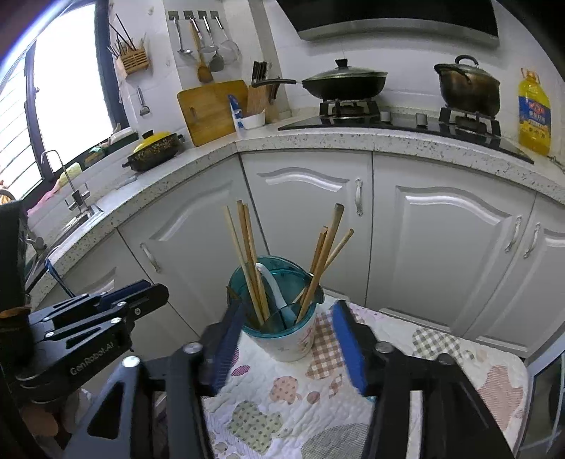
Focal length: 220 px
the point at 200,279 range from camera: 27.8 inches
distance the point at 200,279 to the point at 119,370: 27.1 inches
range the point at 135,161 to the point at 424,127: 39.7 inches
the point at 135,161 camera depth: 26.9 inches
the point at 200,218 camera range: 25.5 inches
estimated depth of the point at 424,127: 15.5 inches
